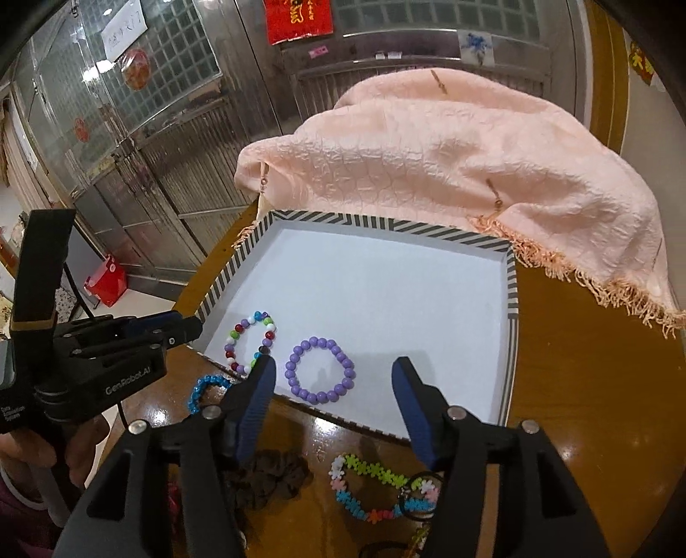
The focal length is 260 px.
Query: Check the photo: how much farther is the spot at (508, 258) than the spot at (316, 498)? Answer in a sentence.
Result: The camera's distance to the spot at (508, 258) is greater than its distance to the spot at (316, 498) by 71 millimeters.
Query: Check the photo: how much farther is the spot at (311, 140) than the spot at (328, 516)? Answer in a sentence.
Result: The camera's distance to the spot at (311, 140) is greater than its distance to the spot at (328, 516) by 177 millimeters.
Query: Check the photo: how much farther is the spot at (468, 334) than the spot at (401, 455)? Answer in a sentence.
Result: The camera's distance to the spot at (468, 334) is greater than its distance to the spot at (401, 455) by 49 millimeters.
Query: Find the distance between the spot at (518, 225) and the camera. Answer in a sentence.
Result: From the lens, the spot at (518, 225) is about 287 millimeters away.
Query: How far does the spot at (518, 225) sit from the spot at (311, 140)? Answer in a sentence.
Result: Between the spot at (311, 140) and the spot at (518, 225), the distance is 320 millimeters.
